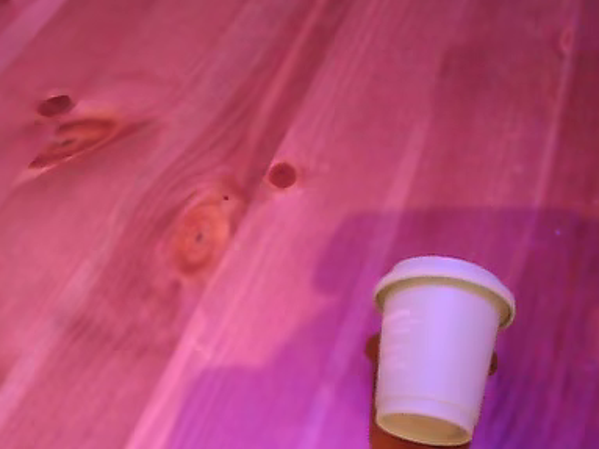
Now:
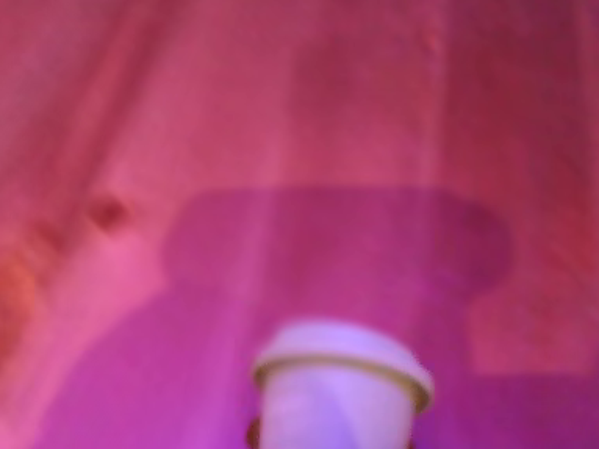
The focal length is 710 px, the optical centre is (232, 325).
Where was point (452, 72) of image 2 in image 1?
[580, 72]
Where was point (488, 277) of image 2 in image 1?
[590, 235]
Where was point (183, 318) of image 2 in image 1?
[337, 253]
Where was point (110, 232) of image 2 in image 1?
[284, 190]
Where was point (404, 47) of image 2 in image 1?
[538, 50]
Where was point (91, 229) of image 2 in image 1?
[271, 188]
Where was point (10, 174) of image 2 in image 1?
[208, 144]
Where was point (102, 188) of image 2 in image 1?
[280, 159]
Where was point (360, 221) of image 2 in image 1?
[486, 188]
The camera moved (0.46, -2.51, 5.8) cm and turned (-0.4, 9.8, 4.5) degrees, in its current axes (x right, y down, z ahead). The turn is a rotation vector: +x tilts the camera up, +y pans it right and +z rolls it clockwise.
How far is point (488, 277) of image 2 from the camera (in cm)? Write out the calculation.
Same point in image 1: (590, 235)
Lens distortion: small
Corrected for the turn = (590, 235) rotated by (0.4, -9.8, -4.5) degrees = (441, 215)
Parallax in y = 215 - 277 = -62 px
Pixels from centre = 215 - 325 = -110 px
Depth = (focal length × move down - pixels from centre × move ahead) / parallax = (710 × (-2.51) - (-110) × 5.8) / (-62) = (-1782.1 - (-638)) / (-62) = -1144.1 / (-62) = 18.5 cm
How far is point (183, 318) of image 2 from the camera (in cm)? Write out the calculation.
Same point in image 1: (337, 253)
Lens distortion: small
Corrected for the turn = (337, 253) rotated by (0.4, -9.8, -4.5) degrees = (209, 246)
Parallax in y = 246 - 318 = -72 px
Pixels from centre = 246 - 325 = -79 px
Depth = (focal length × move down - pixels from centre × move ahead) / parallax = (710 × (-2.51) - (-79) × 5.8) / (-72) = (-1782.1 - (-458.2)) / (-72) = -1323.9 / (-72) = 18.4 cm
